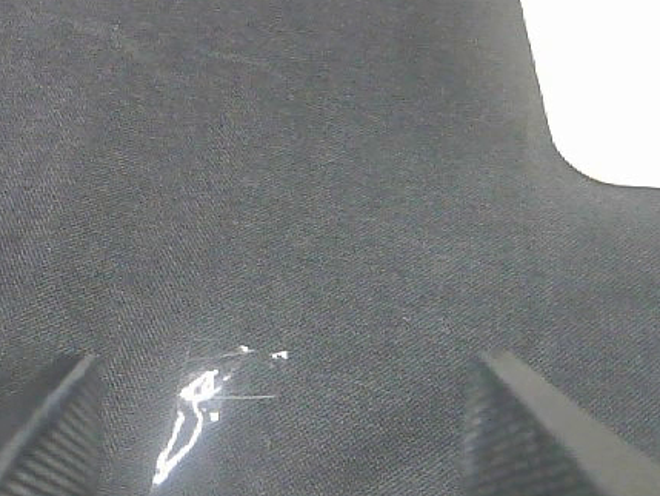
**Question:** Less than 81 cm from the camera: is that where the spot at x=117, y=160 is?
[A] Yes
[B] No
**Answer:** [A]

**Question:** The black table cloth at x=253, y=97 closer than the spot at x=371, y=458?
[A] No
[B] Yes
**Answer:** [A]

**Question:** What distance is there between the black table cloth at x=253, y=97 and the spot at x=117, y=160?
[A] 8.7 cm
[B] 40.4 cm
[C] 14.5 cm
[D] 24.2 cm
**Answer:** [A]

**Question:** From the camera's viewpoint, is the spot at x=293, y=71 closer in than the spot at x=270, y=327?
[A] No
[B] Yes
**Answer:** [A]

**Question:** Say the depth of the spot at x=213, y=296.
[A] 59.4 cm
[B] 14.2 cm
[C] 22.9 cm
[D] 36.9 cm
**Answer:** [D]

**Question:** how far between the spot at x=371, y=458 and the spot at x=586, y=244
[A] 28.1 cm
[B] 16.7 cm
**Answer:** [B]

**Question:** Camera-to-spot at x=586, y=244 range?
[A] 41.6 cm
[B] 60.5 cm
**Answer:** [A]

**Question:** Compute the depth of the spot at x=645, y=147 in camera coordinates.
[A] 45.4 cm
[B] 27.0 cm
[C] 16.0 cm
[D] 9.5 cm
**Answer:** [A]

